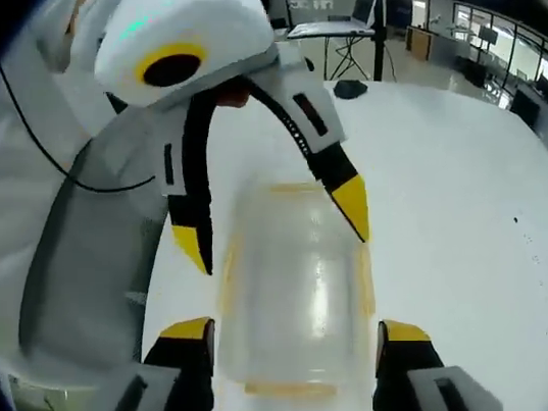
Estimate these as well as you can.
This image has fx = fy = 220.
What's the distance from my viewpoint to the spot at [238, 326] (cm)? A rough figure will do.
approx. 20 cm
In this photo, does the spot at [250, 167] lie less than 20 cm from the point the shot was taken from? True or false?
false
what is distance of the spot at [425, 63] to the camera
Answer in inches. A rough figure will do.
approx. 109 in
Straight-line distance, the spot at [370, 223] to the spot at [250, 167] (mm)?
approx. 206 mm
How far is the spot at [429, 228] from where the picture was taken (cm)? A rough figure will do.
approx. 23 cm
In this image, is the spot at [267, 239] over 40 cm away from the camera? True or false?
false
